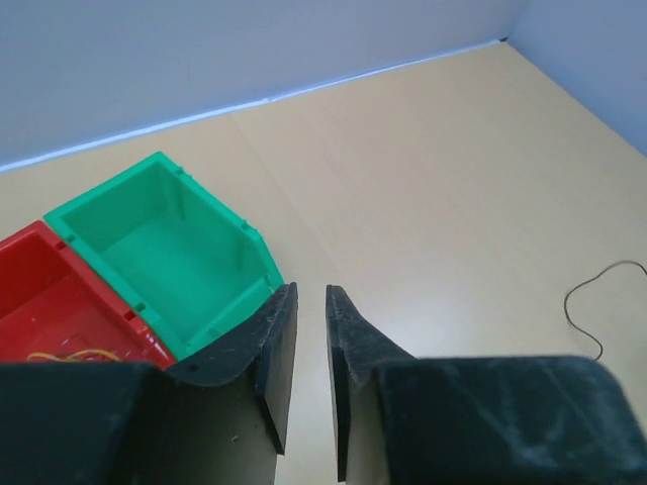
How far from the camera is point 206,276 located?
1.349ft

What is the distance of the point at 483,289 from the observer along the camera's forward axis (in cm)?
46.6

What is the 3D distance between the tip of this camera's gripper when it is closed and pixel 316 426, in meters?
0.252

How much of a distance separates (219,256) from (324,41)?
34.4 cm

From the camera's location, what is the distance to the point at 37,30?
1.179 feet

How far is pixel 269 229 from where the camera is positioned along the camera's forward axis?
45.8 centimetres

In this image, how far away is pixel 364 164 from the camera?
0.540m

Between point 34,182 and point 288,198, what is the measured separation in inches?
11.18

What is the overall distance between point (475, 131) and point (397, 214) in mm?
233

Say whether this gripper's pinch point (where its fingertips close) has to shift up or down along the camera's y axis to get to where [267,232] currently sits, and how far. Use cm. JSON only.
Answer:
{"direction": "up", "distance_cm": 3.4}

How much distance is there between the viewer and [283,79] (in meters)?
0.568

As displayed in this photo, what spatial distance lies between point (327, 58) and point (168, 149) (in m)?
0.268

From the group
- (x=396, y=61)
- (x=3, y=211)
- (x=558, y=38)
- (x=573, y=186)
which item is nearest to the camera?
(x=3, y=211)

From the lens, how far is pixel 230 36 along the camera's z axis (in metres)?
0.470

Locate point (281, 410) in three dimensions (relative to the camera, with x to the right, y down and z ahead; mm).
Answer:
(-11, 41, 100)

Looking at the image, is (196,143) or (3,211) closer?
(3,211)

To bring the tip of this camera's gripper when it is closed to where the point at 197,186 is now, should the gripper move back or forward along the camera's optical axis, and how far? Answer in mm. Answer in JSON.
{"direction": "forward", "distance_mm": 227}

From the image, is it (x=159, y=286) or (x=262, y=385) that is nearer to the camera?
(x=262, y=385)

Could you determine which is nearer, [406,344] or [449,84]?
[406,344]

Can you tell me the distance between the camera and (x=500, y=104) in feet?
2.208

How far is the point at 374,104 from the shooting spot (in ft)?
2.007

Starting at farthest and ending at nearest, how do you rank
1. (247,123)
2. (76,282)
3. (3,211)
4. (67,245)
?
(247,123) → (3,211) → (76,282) → (67,245)

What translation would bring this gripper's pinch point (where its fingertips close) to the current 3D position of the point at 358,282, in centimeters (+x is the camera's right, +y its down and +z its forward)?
(4.1, 2.2, 29.3)

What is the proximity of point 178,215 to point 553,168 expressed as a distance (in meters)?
0.550

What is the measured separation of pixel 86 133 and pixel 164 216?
15.0 cm

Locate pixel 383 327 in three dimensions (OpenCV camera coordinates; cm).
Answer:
(6.0, 8.4, 41.8)

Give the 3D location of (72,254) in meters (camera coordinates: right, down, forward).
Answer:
(-0.206, 0.005, 0.318)
